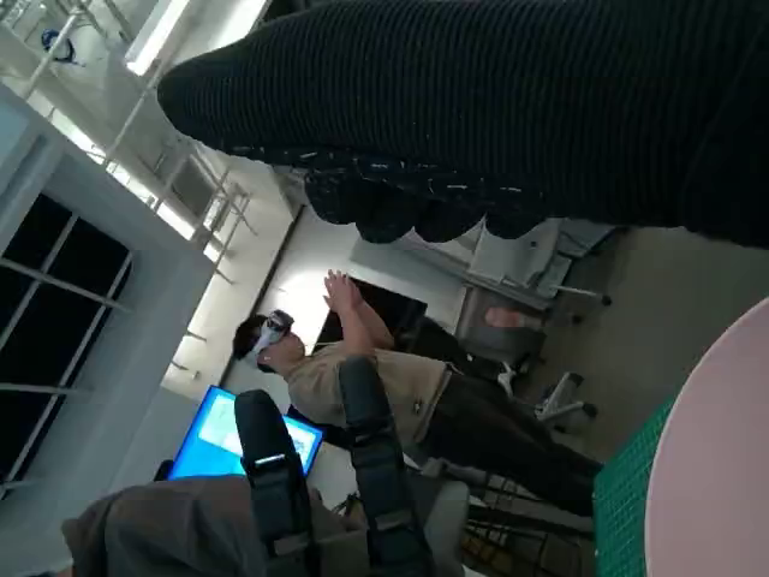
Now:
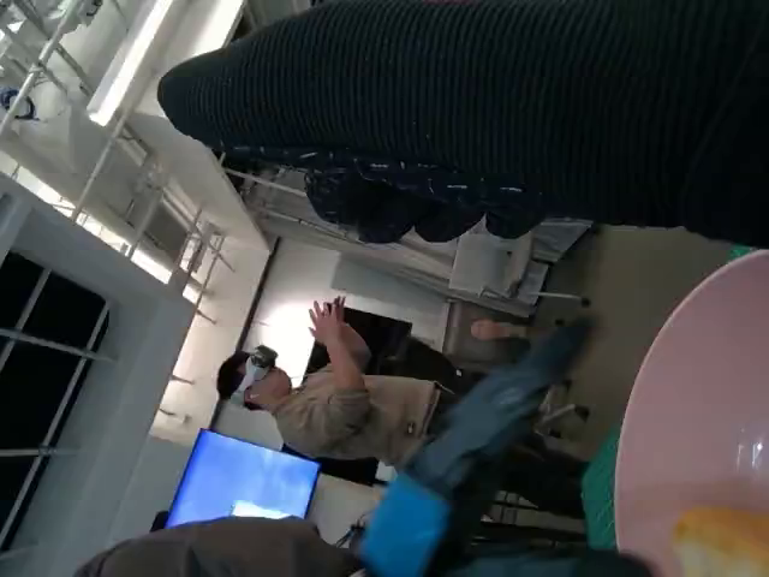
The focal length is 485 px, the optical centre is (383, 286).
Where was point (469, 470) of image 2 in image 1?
moved
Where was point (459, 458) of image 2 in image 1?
moved
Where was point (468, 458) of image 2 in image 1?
moved
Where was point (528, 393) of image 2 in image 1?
moved
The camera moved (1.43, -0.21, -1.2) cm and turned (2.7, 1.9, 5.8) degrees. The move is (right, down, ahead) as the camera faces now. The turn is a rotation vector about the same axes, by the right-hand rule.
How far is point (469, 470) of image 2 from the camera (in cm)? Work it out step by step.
Match in image 1: it moved, so can't triangulate
Depth ≈ 17.7 cm
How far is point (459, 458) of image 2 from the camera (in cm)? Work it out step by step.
Match in image 1: it moved, so can't triangulate
Depth ≈ 17.8 cm
